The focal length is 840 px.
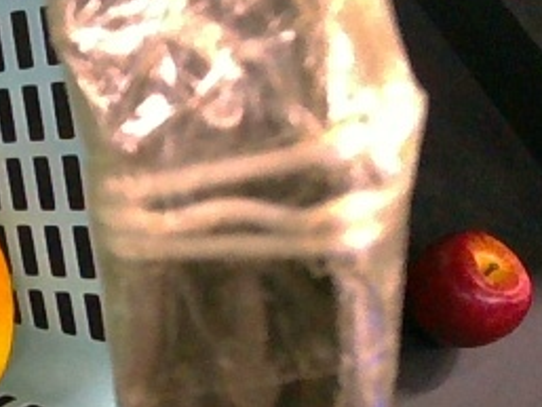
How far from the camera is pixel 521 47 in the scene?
0.809 meters

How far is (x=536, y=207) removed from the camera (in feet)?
2.602

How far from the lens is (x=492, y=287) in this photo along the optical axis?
578 mm

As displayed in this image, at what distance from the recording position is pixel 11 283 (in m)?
0.319

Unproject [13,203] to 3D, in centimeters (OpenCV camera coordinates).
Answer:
(-9.6, 0.0, 30.5)

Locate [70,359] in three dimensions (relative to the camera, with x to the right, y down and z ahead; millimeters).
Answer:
(-77, 60, 313)

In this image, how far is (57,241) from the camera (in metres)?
0.302

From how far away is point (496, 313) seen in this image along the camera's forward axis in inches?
22.96

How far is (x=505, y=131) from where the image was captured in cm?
83.7

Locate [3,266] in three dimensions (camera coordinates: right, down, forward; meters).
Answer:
(-0.102, 0.024, 0.310)

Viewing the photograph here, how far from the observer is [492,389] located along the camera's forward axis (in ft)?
2.085

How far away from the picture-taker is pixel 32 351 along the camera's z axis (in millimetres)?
319
